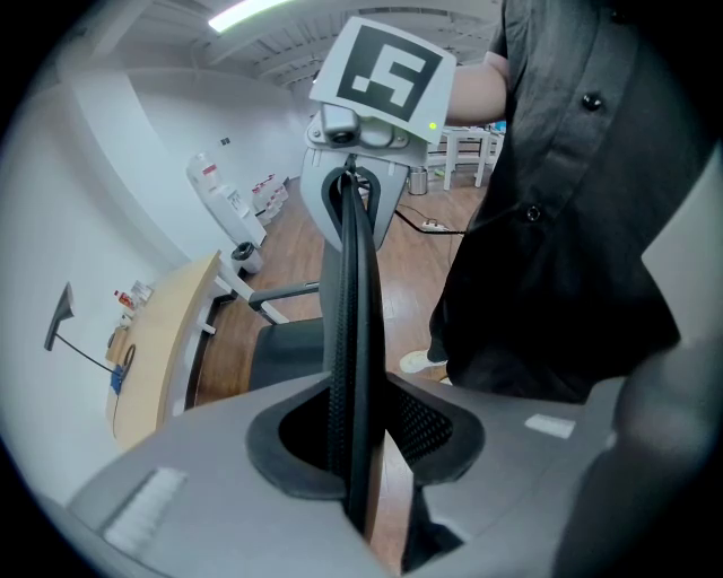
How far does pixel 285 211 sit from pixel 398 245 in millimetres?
2034

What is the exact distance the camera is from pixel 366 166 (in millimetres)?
123

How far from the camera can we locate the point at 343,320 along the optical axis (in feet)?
0.303

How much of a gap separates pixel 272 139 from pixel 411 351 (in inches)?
193.73

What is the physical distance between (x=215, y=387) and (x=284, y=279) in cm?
117.1

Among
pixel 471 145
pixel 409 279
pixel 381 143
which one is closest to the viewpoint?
pixel 381 143

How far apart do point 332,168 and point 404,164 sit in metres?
0.059

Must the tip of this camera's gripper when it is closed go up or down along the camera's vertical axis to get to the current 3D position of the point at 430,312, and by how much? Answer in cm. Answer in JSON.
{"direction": "down", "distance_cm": 11.4}

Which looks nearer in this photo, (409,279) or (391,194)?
(391,194)

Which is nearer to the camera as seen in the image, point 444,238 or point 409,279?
point 409,279

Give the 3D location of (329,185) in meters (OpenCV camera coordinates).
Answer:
(-0.027, -0.088, 0.131)

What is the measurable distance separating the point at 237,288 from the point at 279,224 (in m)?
1.794

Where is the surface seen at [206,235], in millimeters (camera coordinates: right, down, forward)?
(-1477, -497, 1245)

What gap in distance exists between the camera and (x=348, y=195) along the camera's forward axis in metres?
0.136

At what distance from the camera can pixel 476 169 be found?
2082 millimetres

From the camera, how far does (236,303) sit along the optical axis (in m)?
1.518

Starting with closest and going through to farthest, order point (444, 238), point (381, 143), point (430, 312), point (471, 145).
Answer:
point (381, 143), point (430, 312), point (444, 238), point (471, 145)

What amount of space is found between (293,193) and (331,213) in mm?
3515

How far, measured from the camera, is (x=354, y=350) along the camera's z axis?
82 millimetres

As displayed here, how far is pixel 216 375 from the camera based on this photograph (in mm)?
1100

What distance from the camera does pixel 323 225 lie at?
154 millimetres

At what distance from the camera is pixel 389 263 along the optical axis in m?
1.371

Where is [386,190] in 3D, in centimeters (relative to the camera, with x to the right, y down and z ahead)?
(2.3, -8.5, 13.5)

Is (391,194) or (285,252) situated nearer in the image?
(391,194)

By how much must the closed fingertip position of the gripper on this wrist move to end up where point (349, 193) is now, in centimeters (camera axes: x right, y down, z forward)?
(-1.7, -13.4, 2.4)

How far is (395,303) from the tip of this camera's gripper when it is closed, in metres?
1.080

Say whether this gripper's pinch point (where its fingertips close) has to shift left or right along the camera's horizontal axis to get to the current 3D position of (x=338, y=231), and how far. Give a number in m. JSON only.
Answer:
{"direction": "left", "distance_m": 0.030}
